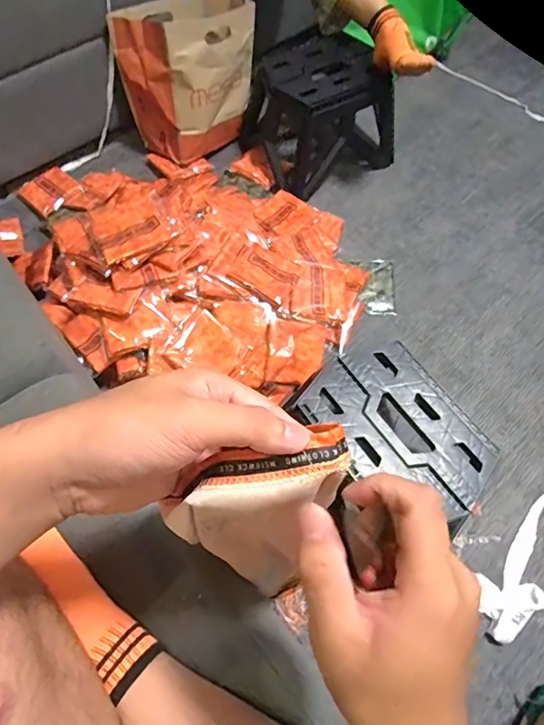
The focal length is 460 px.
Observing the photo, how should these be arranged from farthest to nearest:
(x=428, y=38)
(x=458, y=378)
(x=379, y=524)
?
(x=428, y=38), (x=458, y=378), (x=379, y=524)

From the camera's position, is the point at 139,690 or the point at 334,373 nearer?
the point at 139,690

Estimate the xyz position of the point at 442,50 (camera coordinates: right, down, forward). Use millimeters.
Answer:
(506, -927, 1351)

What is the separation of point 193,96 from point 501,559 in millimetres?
1119

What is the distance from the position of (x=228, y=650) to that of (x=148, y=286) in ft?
2.025

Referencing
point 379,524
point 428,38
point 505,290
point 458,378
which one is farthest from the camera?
point 428,38

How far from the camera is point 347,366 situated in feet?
2.279

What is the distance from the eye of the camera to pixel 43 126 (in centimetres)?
106.2

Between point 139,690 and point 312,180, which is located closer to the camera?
point 139,690

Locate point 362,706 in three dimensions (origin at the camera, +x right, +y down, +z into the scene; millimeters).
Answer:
(40, 154, 203)

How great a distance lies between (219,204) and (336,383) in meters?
0.543

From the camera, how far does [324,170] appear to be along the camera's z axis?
1103 millimetres

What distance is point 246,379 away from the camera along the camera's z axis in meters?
0.865

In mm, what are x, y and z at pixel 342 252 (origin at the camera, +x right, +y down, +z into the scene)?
(161, -253, 1047)

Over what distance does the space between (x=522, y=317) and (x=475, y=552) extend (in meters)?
0.522

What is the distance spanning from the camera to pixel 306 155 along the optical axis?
42.26 inches

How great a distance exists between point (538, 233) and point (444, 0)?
27.45 inches

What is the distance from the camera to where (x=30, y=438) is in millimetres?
208

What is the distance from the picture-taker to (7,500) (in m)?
0.207

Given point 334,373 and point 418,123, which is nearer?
point 334,373

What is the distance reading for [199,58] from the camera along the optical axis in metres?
0.972

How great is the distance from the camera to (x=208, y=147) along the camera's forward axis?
114.7cm

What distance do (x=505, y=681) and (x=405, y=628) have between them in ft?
2.346
